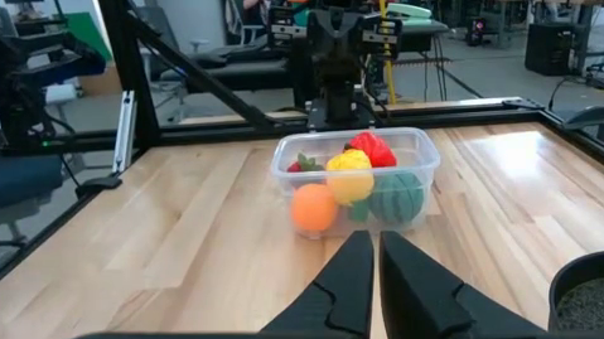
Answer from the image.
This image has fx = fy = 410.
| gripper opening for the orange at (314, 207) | 47 mm |
